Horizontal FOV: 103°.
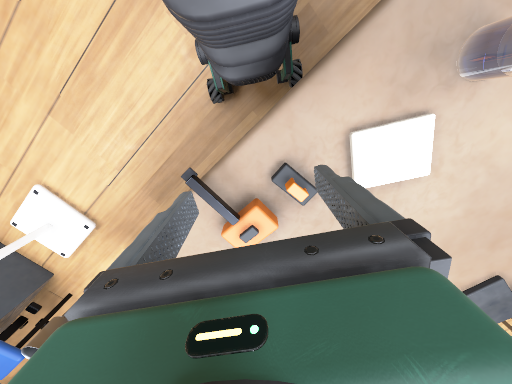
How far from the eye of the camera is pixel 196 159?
1.267 meters

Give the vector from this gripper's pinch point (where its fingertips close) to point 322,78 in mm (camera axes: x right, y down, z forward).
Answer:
(129, -216, 203)

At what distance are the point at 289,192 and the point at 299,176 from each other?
49 mm

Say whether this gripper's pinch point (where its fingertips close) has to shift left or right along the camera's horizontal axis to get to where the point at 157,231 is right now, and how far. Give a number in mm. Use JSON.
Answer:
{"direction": "left", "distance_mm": 59}

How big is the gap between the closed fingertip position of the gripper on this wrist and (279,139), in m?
0.278

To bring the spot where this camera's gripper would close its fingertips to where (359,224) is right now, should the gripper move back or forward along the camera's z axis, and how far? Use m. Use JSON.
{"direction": "back", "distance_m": 0.086}

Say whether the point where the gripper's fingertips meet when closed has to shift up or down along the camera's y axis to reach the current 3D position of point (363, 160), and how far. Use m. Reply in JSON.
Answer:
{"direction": "up", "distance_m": 0.066}

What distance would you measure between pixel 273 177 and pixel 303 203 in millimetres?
94

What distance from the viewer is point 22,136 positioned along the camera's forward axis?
1.234m

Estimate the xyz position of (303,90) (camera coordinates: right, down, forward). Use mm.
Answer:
(93, -199, 398)

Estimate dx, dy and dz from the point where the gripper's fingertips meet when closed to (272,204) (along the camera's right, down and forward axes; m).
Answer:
(0.042, 0.032, 0.312)

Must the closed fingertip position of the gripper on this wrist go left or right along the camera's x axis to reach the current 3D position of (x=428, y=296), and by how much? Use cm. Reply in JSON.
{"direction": "right", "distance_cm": 4.0}

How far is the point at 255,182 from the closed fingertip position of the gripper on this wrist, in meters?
0.291

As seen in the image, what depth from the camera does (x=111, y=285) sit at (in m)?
0.071

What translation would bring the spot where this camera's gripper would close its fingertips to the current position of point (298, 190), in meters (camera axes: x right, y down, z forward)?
(0.089, -0.002, 0.231)

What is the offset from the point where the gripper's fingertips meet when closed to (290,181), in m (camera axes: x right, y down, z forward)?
(0.075, -0.021, 0.244)

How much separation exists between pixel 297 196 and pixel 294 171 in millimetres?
57

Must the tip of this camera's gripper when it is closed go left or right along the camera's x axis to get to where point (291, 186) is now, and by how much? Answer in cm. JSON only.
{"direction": "right", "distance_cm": 7.4}

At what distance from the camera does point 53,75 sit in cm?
110.0

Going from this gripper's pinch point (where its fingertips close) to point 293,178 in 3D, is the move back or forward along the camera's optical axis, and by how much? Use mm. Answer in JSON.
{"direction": "forward", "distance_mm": 259}
